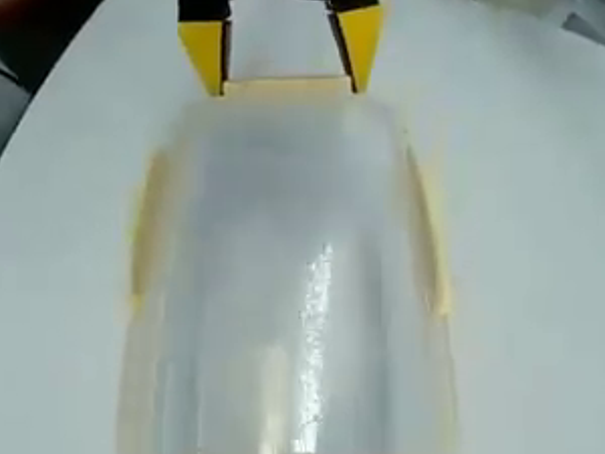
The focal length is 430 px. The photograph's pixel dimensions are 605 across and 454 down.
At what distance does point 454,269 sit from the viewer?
26.7 cm

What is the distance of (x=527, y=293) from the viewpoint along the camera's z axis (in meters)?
0.26

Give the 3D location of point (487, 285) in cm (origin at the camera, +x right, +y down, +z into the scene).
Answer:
(12.3, 3.5, 26.2)

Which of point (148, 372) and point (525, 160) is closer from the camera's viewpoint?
point (148, 372)

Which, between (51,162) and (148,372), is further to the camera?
(51,162)

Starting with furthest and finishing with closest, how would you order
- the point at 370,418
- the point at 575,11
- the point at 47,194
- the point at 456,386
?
the point at 575,11 > the point at 47,194 > the point at 456,386 > the point at 370,418

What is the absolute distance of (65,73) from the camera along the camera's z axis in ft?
1.22

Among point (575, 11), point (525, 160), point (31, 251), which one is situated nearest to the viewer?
point (31, 251)

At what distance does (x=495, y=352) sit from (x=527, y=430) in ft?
0.18

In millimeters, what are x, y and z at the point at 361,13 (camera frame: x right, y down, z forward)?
(28, -99, 176)

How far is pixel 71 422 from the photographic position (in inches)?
7.60

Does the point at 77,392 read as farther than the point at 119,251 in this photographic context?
No

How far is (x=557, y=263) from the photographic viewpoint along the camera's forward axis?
27.8 cm

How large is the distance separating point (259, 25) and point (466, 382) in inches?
15.57

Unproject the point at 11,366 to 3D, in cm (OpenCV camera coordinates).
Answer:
(-18.0, 8.0, 20.7)

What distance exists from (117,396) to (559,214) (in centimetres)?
34.7

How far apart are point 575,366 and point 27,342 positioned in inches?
14.12

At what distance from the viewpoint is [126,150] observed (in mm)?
309

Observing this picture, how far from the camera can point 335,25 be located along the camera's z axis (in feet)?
0.60

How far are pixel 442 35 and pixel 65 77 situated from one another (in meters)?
0.41

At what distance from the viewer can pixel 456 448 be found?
7.93 inches

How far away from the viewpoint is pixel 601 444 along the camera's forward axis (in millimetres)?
202

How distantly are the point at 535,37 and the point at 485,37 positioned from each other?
11.0 centimetres
